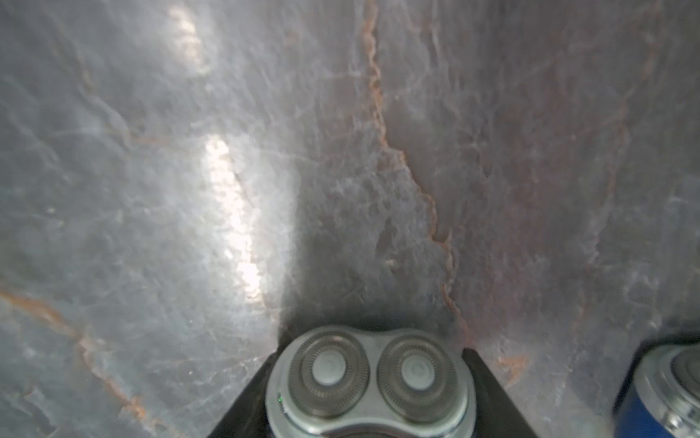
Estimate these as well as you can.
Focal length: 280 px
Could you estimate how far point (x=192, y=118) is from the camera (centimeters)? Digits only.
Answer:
6.5
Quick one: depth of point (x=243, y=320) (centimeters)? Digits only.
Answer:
9.3
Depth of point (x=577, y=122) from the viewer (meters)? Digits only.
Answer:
0.064
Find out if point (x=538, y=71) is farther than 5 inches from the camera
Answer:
Nope.
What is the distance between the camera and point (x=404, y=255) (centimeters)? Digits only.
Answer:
8.1
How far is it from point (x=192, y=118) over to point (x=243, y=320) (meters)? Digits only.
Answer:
0.059
